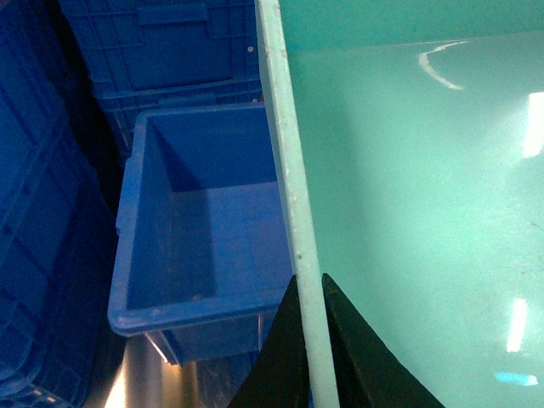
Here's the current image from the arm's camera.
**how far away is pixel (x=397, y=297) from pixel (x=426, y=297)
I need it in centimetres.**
Looks like 1.4 cm.

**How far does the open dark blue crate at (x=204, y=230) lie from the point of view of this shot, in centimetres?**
The depth is 57.1 cm.

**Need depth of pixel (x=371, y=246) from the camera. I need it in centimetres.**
About 15.7 cm from the camera.

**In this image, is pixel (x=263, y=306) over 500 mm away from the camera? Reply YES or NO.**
NO

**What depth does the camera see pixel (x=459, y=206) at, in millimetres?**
Roughly 168 mm from the viewpoint.

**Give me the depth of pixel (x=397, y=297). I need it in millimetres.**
Estimated at 152 mm.

